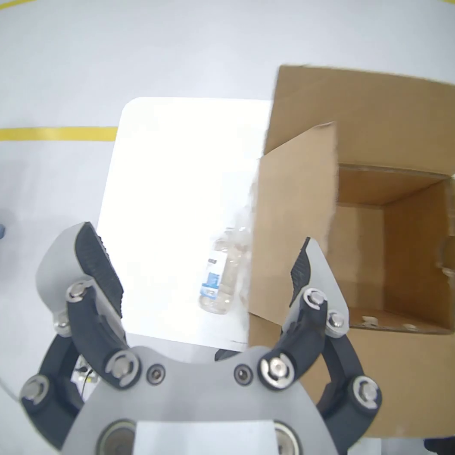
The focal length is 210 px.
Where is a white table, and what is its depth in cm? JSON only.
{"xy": [158, 172], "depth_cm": 50.8}
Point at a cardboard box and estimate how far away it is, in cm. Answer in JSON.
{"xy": [408, 241], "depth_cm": 34.9}
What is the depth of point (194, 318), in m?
0.444
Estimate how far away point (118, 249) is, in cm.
48.6
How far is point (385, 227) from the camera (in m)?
0.413
